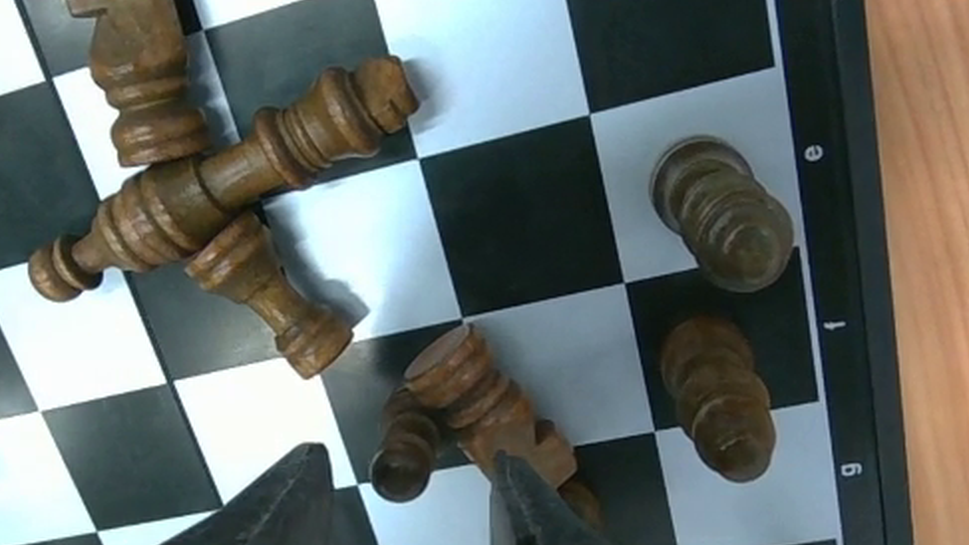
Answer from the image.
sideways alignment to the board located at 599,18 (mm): right 33
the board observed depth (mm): 144
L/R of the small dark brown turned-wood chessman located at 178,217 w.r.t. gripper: left
